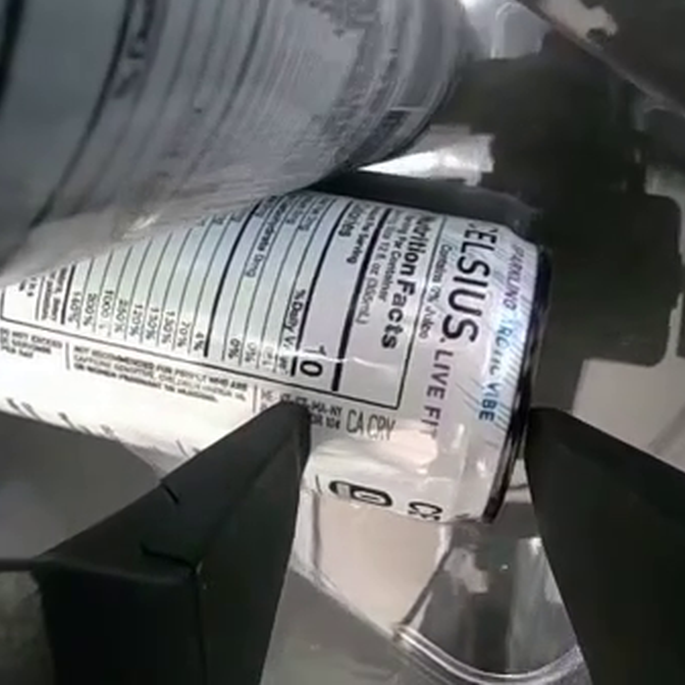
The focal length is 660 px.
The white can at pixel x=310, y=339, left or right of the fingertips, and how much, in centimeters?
left: 1.7 cm
